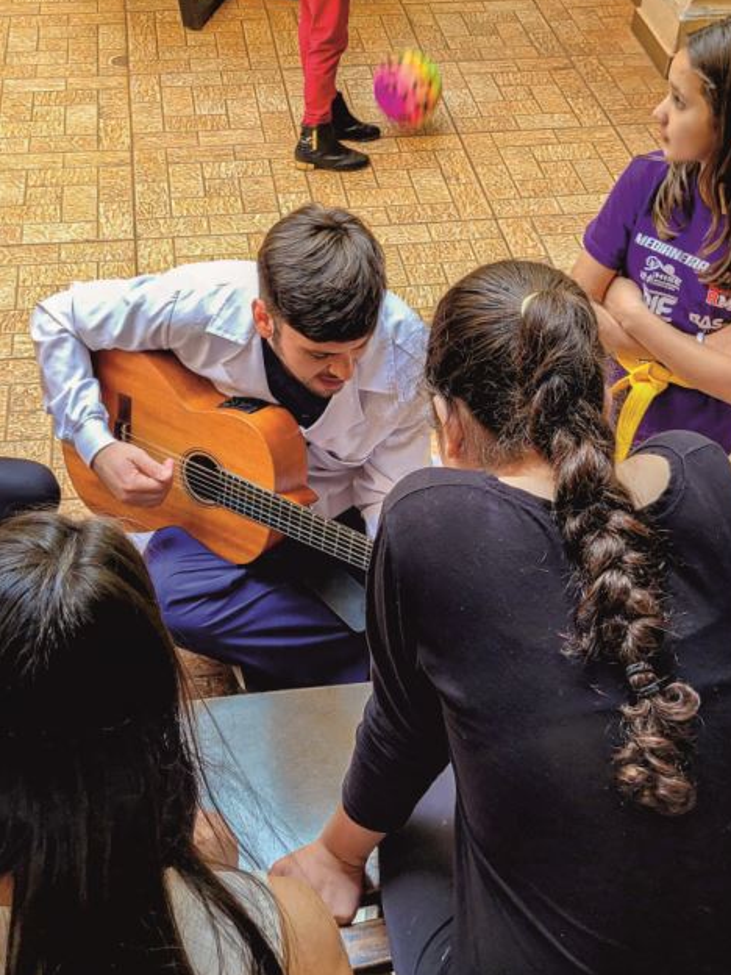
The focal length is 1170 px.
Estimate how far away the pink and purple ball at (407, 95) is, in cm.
457.8
